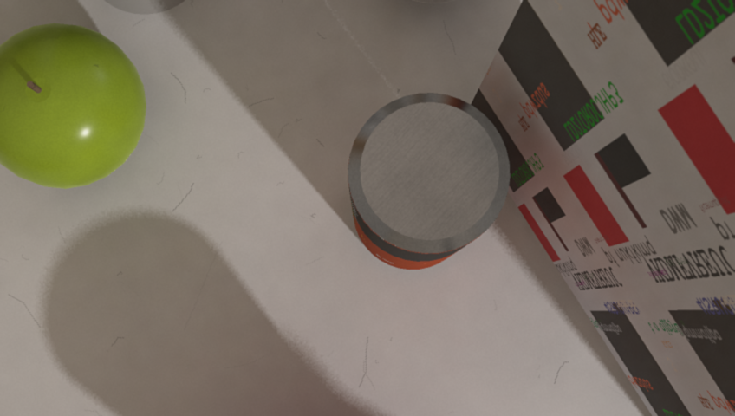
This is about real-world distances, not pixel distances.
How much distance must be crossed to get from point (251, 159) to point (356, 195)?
0.473 ft

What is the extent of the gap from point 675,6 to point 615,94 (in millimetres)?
60

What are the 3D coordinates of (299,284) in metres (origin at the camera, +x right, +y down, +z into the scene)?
(-0.031, 0.035, 0.458)

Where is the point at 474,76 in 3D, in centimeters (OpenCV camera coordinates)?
(4.9, -6.0, 46.8)

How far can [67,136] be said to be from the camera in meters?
0.41

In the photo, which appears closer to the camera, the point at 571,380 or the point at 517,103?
the point at 517,103

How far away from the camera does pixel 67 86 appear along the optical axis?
1.323ft

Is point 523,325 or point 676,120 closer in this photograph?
point 676,120

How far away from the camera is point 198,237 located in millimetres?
461

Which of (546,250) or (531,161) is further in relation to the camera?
(546,250)

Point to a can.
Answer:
(426, 179)

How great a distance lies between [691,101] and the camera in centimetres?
21.9

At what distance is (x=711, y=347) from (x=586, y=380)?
149mm

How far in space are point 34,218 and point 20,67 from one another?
0.08 m

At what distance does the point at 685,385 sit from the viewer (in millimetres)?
366

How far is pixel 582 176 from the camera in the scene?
1.091 ft

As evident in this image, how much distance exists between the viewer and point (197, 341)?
45.6 cm

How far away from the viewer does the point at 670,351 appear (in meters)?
0.36
